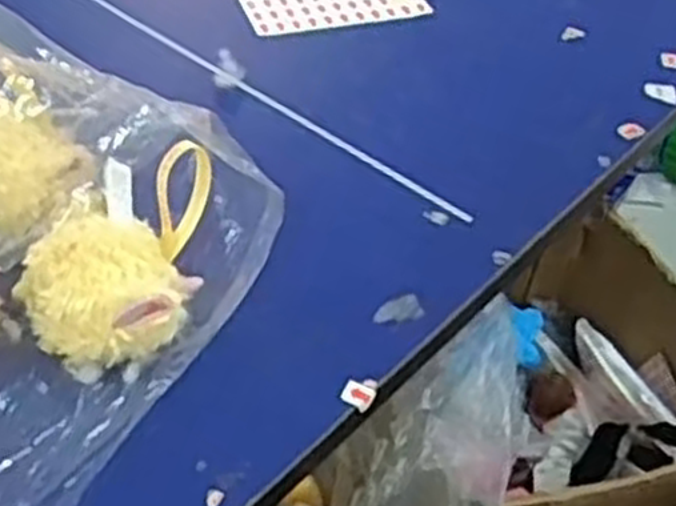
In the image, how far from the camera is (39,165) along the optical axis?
0.387 m

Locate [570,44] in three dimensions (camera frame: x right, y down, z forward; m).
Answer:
(0.124, -0.112, 0.536)

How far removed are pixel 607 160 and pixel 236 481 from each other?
0.239 metres

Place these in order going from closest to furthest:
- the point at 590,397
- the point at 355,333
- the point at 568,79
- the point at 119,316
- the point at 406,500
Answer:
the point at 119,316, the point at 355,333, the point at 568,79, the point at 406,500, the point at 590,397

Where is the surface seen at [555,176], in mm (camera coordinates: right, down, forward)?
(99, -35, 459)

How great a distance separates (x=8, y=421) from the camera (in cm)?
33.5

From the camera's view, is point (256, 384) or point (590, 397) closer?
point (256, 384)

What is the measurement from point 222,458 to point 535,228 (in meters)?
0.172

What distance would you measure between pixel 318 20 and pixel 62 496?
307 millimetres

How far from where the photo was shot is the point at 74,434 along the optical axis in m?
0.334

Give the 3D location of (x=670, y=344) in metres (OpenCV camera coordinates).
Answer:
(0.281, 0.077, 0.859)

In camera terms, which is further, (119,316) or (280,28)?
(280,28)

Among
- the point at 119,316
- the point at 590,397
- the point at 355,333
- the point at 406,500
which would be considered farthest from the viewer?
the point at 590,397

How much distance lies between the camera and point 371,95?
1.585 feet

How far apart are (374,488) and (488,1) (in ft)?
1.084

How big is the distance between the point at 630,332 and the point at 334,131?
21.06 inches

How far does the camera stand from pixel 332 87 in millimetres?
485

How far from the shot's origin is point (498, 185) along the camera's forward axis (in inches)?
17.60

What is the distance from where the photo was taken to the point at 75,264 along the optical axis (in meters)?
0.341

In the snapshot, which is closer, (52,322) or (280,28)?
(52,322)

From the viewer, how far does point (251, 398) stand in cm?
35.1

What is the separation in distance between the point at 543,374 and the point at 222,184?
1.718ft

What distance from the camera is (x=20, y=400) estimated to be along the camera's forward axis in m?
0.343
